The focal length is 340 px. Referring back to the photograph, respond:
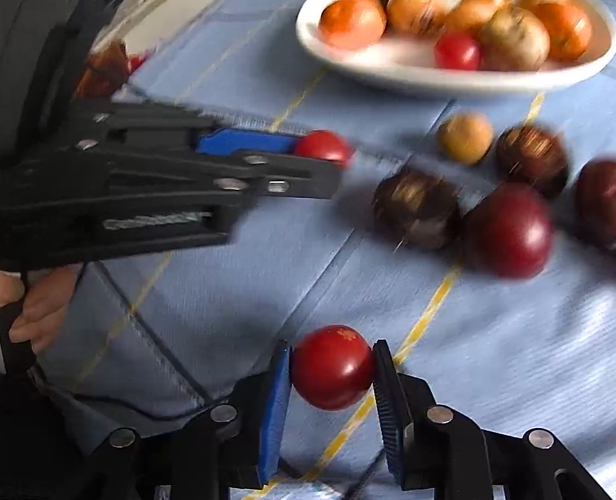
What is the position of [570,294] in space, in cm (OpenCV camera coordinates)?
(11.5, 1.9, 11.7)

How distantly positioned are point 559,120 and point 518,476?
194mm

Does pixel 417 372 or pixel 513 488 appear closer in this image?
pixel 513 488

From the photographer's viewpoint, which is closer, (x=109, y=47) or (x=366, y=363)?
(x=366, y=363)

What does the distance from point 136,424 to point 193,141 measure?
0.162 metres

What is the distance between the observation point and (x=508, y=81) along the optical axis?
0.444 ft

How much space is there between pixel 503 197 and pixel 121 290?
240 mm

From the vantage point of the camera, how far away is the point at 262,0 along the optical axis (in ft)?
1.238

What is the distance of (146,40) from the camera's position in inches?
40.70

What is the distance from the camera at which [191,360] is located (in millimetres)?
173

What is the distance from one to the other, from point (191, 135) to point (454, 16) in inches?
7.13

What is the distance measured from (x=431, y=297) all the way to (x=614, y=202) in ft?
0.308

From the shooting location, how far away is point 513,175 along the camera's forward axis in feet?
0.461

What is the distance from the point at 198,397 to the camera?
161mm

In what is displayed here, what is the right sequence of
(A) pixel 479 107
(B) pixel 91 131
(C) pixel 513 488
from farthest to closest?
(A) pixel 479 107, (B) pixel 91 131, (C) pixel 513 488

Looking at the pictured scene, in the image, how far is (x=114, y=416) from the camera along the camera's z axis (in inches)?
6.81

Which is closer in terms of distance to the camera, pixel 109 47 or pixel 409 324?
pixel 409 324

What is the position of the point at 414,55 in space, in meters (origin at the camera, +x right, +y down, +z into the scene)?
(0.072, -0.138, 0.203)

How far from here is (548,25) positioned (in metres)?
0.140

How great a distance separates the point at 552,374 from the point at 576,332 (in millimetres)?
22

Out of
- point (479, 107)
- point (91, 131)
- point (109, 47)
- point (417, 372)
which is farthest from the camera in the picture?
point (109, 47)

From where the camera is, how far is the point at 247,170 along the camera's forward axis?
106 millimetres

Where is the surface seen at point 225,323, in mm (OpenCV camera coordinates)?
(-44, 39, 175)
